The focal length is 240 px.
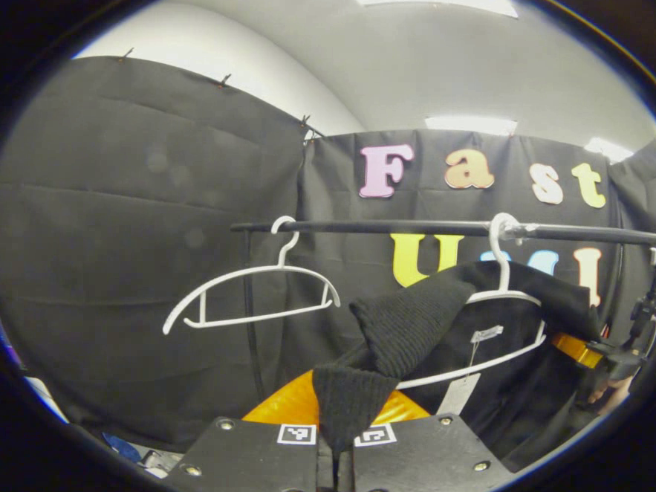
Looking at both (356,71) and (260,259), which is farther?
(356,71)

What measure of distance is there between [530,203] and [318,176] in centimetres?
110.5

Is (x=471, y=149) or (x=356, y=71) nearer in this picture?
(x=471, y=149)

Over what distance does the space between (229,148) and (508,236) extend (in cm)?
111.5

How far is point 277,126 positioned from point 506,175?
124.1 cm

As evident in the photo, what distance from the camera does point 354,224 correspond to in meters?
0.312

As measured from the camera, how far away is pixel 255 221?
1.071m

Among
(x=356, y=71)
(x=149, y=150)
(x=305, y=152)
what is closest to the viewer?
(x=149, y=150)

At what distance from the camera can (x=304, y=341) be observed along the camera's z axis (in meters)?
1.092

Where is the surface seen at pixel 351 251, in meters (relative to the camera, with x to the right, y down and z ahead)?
(0.108, 0.030, 1.108)

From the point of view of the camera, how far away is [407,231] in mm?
268

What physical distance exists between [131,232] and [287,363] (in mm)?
1046

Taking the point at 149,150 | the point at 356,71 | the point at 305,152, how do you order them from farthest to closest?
the point at 356,71 → the point at 305,152 → the point at 149,150

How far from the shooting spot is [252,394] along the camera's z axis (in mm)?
981

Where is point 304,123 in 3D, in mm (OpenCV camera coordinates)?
(-158, -906, 1358)

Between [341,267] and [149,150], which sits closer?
[149,150]

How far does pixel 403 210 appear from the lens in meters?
1.079

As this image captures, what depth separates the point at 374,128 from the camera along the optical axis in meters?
3.038

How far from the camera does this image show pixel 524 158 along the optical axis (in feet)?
2.464

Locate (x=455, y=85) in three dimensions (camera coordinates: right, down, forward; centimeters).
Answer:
(133.7, -193.4, 167.4)

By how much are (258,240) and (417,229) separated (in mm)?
924

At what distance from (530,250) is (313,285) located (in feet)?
3.270

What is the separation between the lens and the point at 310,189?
4.139ft
